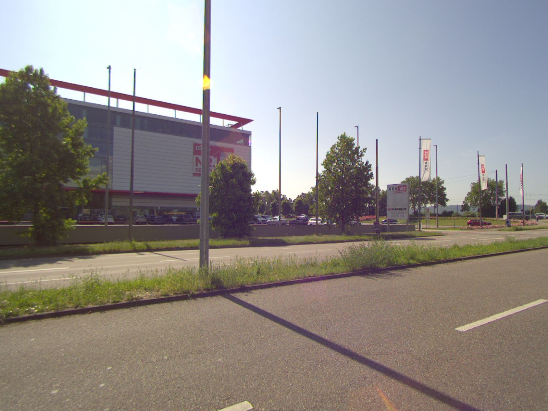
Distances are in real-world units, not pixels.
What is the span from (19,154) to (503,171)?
62.5 metres

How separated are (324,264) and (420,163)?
37039 mm

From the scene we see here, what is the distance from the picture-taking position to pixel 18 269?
10806 mm

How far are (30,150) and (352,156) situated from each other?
26891 mm

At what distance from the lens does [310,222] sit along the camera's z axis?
131ft

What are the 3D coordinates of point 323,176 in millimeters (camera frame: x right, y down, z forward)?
(5123, -2814, 34214)

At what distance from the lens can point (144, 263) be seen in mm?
11600

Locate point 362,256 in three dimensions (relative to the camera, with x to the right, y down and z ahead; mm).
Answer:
(2245, 1243, 8424)

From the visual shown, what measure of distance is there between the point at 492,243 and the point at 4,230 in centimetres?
3005

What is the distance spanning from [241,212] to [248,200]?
5.78ft

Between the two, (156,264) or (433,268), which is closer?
(433,268)

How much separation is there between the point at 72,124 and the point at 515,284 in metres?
23.7

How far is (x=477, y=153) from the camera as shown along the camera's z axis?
50.6m

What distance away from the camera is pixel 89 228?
1076 inches

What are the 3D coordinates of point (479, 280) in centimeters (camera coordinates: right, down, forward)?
(445, 156, 713)

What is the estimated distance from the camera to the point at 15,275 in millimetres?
9368

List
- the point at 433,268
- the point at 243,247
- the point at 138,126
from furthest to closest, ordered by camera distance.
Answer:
the point at 138,126, the point at 243,247, the point at 433,268

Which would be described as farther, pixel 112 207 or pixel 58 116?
pixel 112 207

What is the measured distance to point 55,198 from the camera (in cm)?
2114

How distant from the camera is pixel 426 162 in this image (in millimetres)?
40988

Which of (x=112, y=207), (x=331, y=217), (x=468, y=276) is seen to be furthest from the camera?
(x=112, y=207)

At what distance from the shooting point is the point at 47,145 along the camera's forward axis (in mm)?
19436

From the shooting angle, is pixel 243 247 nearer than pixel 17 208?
Yes
